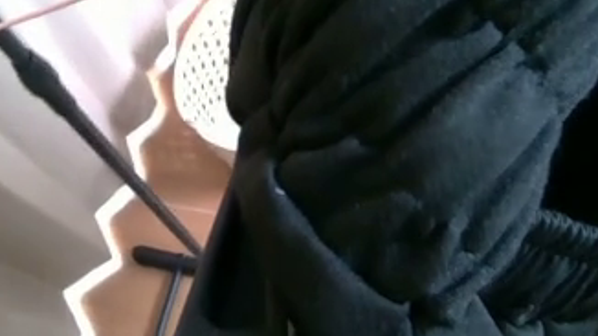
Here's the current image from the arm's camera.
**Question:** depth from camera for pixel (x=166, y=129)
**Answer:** Around 140 centimeters

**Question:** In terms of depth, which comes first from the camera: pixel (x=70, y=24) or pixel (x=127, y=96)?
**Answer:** Pixel (x=70, y=24)

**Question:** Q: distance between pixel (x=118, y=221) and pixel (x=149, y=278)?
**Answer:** Around 16 centimeters

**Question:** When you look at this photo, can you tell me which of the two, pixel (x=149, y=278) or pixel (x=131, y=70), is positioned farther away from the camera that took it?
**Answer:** Pixel (x=149, y=278)

